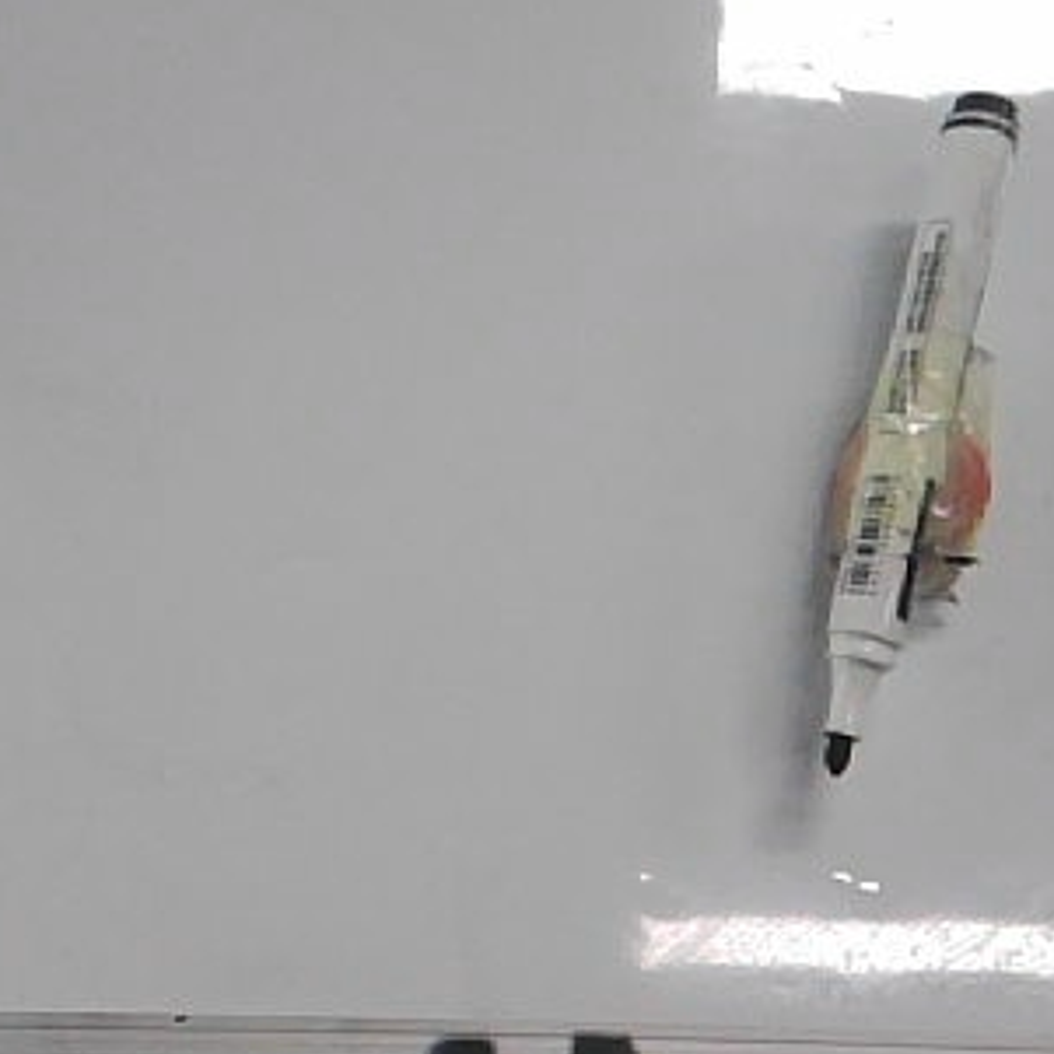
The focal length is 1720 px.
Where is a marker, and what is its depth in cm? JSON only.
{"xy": [915, 435], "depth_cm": 32.5}
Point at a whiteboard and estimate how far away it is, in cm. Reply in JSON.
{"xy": [127, 442], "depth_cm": 35.1}
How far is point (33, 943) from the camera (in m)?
0.328
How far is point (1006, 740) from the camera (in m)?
0.339
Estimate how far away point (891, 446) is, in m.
0.326
